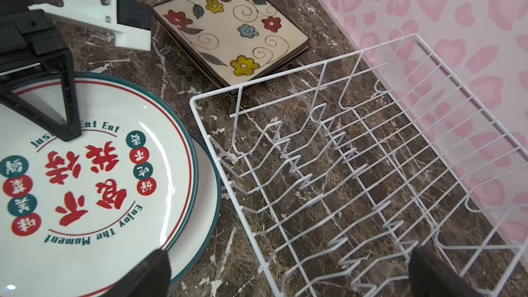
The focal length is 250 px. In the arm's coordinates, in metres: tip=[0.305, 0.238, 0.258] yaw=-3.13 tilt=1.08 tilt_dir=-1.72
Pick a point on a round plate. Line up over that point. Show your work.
Round plate: at (60, 213)
Going straight down, the gripper lands at: (230, 288)
Offset right in the image ≈ -0.172 m
Offset up in the image ≈ 0.051 m
Image right, in the arm's axes = (cos(yaw), sin(yaw)) = (cos(-3.13), sin(-3.13)) = (-1.000, -0.012)
Image up, in the arm's axes = (-sin(yaw), cos(yaw)) = (0.012, -1.000)
Move = offset right * image right + offset up * image up = -0.172 * (-1.000, -0.012) + 0.051 * (0.012, -1.000) = (0.173, -0.049) m
New position = tip + move = (0.305, 0.238) + (0.173, -0.049) = (0.478, 0.189) m
Length of the move = sqrt(0.173^2 + (-0.049)^2) = 0.180 m
Lined up before moving (within 0.02 m)? 0.180 >= 0.02, so no
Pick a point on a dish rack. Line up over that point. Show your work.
Dish rack: at (367, 162)
Going straight down, the gripper lands at: (230, 288)
Offset right in the image ≈ 0.217 m
Offset up in the image ≈ 0.181 m
Image right, in the arm's axes = (cos(yaw), sin(yaw)) = (cos(-3.13), sin(-3.13)) = (-1.000, -0.012)
Image up, in the arm's axes = (-sin(yaw), cos(yaw)) = (0.012, -1.000)
Move = offset right * image right + offset up * image up = 0.217 * (-1.000, -0.012) + 0.181 * (0.012, -1.000) = (-0.215, -0.184) m
New position = tip + move = (0.305, 0.238) + (-0.215, -0.184) = (0.090, 0.054) m
Length of the move = sqrt((-0.215)^2 + (-0.184)^2) = 0.283 m
Lined up before moving (within 0.02 m)? 0.283 >= 0.02, so no
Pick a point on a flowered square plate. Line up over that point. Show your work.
Flowered square plate: at (226, 23)
Going straight down, the gripper lands at: (230, 288)
Offset right in the image ≈ -0.066 m
Offset up in the image ≈ 0.390 m
Image right, in the arm's axes = (cos(yaw), sin(yaw)) = (cos(-3.13), sin(-3.13)) = (-1.000, -0.012)
Image up, in the arm's axes = (-sin(yaw), cos(yaw)) = (0.012, -1.000)
Move = offset right * image right + offset up * image up = -0.066 * (-1.000, -0.012) + 0.390 * (0.012, -1.000) = (0.071, -0.389) m
New position = tip + move = (0.305, 0.238) + (0.071, -0.389) = (0.376, -0.151) m
Length of the move = sqrt(0.071^2 + (-0.389)^2) = 0.395 m
Lined up before moving (within 0.02 m)? 0.395 >= 0.02, so no
